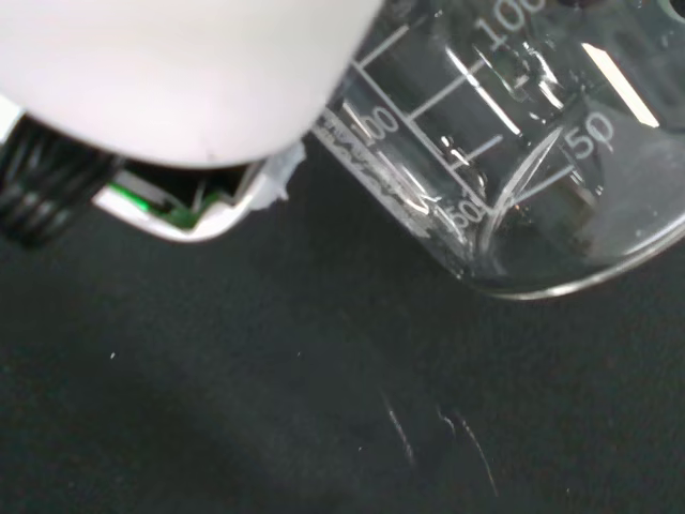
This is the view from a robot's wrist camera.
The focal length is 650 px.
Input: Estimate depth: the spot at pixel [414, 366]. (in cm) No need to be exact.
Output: 24 centimeters
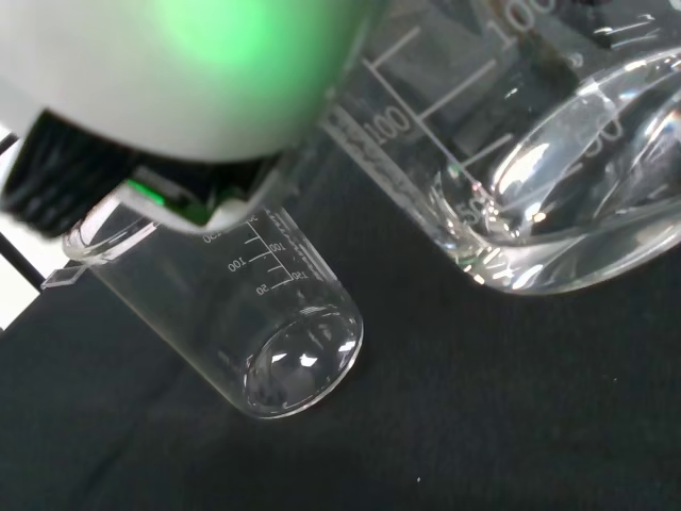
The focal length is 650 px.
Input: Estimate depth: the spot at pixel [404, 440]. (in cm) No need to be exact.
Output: 20 centimeters
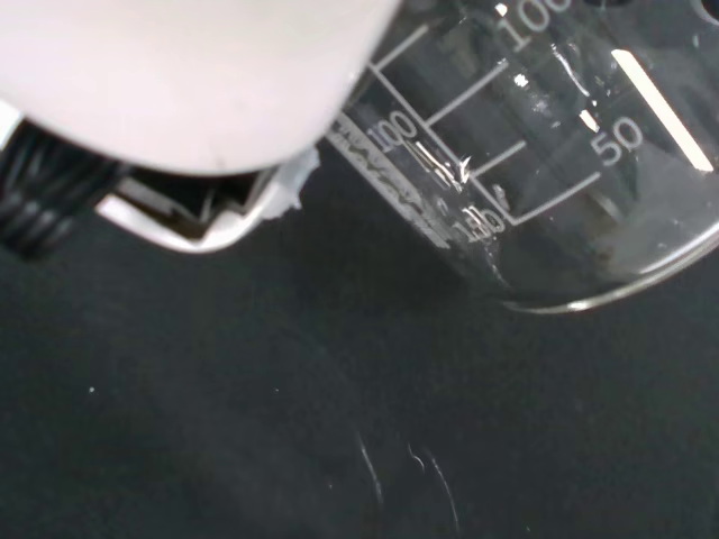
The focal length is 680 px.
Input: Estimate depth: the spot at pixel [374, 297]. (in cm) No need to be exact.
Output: 26 centimeters
